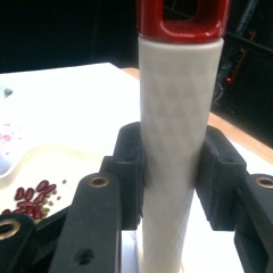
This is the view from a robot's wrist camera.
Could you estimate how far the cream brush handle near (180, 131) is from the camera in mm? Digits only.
79
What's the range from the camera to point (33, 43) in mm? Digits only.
1104
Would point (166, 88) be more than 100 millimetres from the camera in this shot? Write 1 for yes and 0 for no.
0
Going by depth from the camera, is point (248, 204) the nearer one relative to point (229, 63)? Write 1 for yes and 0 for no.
1
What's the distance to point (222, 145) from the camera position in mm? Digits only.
84
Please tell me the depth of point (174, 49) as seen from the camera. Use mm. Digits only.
66
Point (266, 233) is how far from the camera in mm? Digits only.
55
